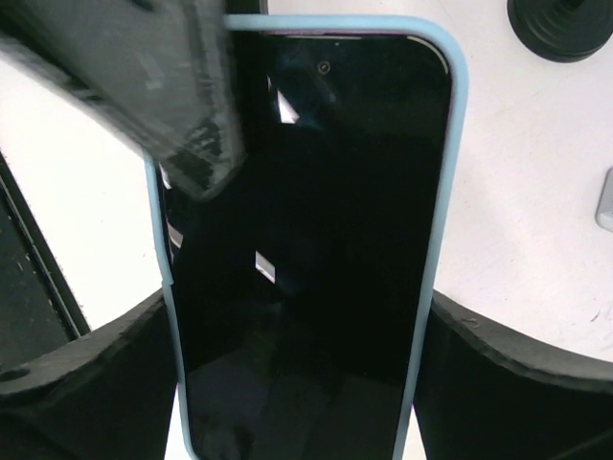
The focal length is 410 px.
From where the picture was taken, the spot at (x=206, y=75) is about 0.079 m away.
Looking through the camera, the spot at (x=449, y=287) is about 0.390 m away.
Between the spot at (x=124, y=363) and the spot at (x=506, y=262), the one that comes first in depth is the spot at (x=124, y=363).
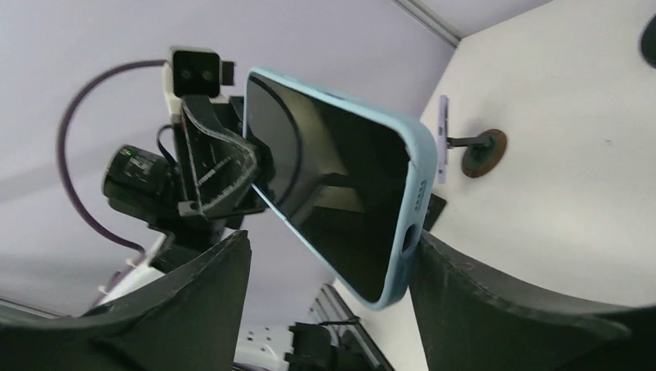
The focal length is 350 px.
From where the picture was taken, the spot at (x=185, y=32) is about 0.754 m away.
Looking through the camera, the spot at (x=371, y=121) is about 0.121 m away.
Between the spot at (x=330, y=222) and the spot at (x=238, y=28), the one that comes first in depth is the spot at (x=330, y=222).
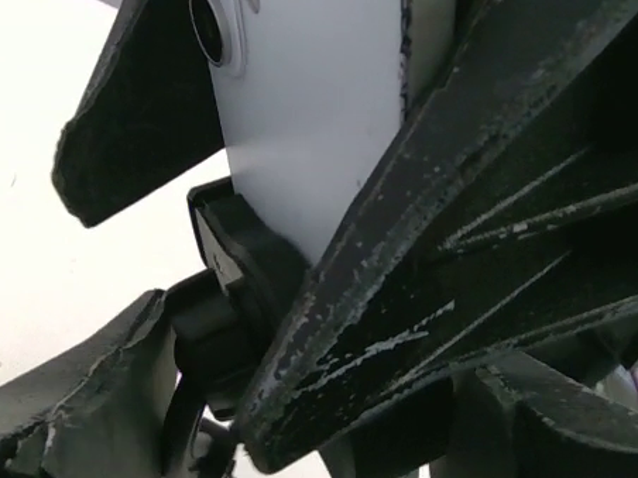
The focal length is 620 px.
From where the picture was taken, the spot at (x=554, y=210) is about 0.081 m away.
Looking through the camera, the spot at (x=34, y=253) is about 0.376 m away.
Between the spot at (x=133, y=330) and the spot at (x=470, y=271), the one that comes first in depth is the spot at (x=470, y=271).
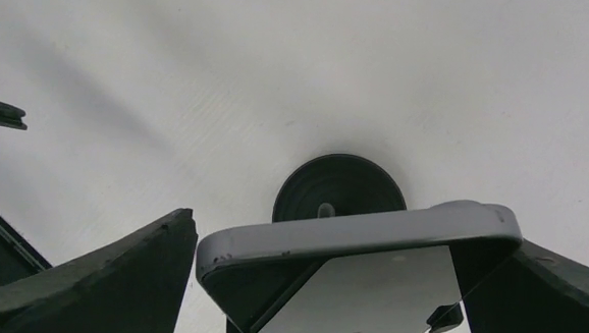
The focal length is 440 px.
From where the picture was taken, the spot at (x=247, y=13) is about 0.392 m away.
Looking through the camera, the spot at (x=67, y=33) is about 0.405 m away.
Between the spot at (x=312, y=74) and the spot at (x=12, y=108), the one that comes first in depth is the spot at (x=12, y=108).
